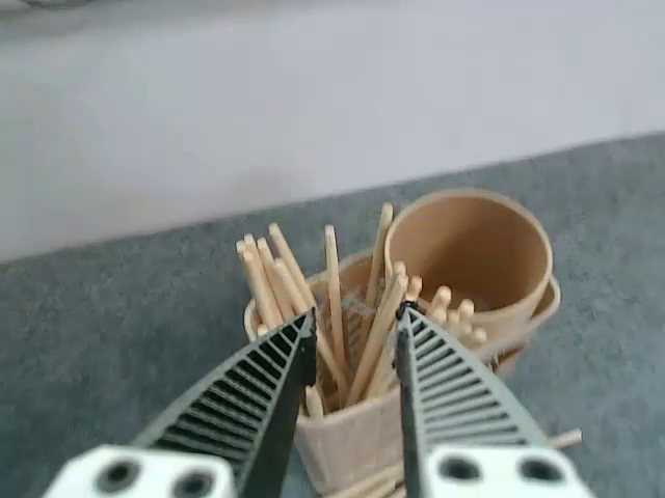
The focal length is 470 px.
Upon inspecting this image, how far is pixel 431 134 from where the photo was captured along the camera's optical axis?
1.600 ft

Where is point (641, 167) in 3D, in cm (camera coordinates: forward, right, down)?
(53.2, 35.1, -8.9)

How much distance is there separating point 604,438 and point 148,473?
0.358 metres

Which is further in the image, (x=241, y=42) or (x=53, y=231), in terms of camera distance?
(x=53, y=231)

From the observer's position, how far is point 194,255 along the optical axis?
18.60 inches

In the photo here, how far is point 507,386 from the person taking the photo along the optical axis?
364mm

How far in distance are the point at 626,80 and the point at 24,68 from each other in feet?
1.833

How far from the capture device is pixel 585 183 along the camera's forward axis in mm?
520

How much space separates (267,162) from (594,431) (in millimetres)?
355

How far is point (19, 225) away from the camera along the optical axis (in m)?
0.444

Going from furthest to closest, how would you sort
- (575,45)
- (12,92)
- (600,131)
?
(600,131) > (575,45) > (12,92)

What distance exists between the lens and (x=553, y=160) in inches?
21.58

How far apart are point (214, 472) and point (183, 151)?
0.400 metres

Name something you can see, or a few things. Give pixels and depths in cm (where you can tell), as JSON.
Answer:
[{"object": "chopsticks", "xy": [333, 312]}, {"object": "cups", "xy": [473, 249], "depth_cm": 26.8}]

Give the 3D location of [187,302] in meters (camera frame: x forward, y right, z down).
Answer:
(0.433, -0.133, 0.052)

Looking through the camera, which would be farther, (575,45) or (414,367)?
(575,45)

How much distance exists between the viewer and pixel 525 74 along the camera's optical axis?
18.16 inches

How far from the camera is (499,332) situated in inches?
8.56
